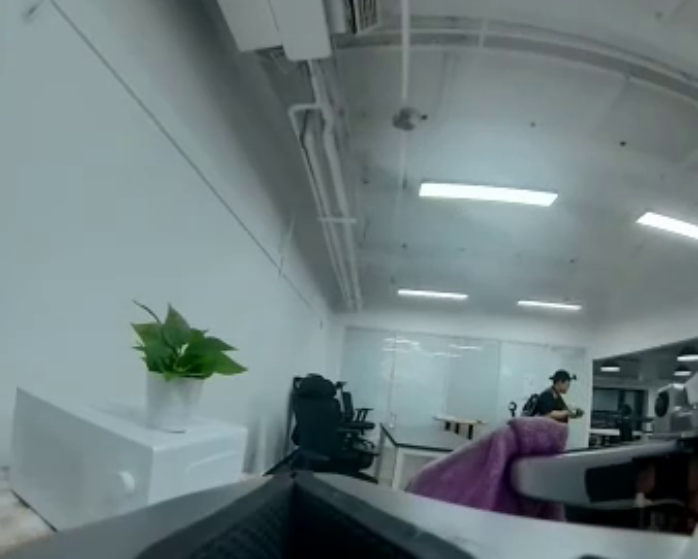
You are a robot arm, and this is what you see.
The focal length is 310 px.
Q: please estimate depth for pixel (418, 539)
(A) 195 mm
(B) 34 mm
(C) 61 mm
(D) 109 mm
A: C
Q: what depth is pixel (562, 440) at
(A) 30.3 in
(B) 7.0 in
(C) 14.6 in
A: B
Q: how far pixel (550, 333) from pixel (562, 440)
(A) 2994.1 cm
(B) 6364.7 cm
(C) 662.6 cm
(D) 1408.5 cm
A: C
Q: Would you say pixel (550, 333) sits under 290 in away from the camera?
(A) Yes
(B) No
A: A
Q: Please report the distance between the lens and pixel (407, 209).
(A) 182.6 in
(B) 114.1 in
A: A
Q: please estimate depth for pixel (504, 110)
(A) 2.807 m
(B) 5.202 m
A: A
